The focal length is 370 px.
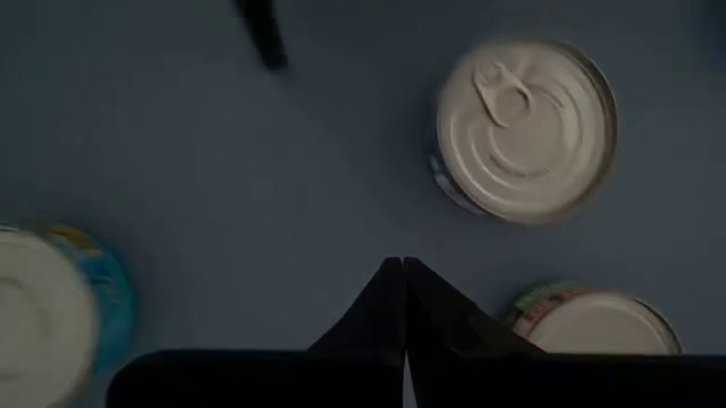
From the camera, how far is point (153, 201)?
183mm

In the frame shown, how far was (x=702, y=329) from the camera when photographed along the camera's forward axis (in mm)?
210

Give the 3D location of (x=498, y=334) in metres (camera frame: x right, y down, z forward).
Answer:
(0.022, 0.021, 0.061)

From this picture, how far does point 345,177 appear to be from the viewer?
0.630 ft

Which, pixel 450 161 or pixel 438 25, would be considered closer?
pixel 450 161

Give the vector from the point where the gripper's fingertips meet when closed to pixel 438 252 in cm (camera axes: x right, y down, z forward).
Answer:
(2.8, 0.6, 8.7)

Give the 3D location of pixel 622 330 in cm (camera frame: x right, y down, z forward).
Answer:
(12.1, 5.9, 17.3)

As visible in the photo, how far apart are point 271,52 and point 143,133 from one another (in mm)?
75

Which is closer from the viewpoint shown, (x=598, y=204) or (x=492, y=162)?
(x=492, y=162)

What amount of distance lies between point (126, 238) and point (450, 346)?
0.180 metres

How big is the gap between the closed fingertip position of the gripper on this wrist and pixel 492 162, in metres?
0.085

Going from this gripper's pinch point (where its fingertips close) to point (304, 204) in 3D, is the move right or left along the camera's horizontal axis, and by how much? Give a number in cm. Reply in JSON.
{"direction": "left", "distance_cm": 4.2}

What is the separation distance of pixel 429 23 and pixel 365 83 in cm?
4.7

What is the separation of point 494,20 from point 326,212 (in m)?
0.137

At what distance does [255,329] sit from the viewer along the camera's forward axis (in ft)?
0.617

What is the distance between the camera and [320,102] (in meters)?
0.191

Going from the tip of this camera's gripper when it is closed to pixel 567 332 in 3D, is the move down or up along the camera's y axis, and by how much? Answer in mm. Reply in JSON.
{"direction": "down", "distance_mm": 41}

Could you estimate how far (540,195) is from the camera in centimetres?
17.2

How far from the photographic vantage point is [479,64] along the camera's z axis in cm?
16.7

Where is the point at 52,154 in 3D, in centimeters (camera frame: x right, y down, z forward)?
(-15.3, -2.5, 17.9)

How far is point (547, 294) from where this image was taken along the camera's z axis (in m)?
0.186

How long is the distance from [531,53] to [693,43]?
12.0 centimetres

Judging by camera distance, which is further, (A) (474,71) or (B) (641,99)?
(B) (641,99)

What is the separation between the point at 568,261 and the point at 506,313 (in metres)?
0.046

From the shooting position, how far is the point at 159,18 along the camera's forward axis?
18.3cm
